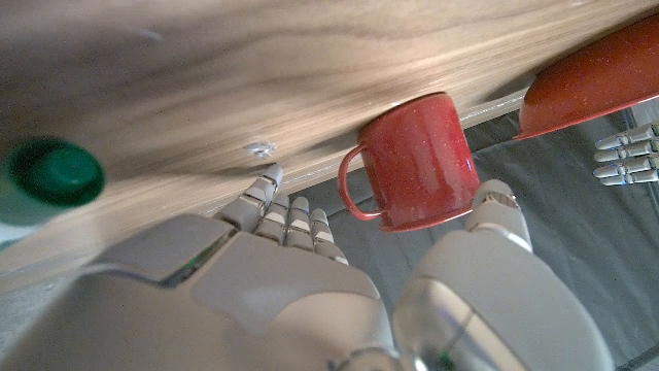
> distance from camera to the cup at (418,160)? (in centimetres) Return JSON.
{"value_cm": 15.6}
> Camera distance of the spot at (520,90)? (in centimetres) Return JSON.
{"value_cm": 30.5}
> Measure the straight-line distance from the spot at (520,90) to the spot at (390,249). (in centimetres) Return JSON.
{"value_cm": 44.8}
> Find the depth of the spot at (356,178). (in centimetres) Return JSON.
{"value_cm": 63.9}
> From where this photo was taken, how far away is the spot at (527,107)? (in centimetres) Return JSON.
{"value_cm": 23.7}
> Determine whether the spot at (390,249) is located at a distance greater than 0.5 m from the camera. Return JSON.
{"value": true}
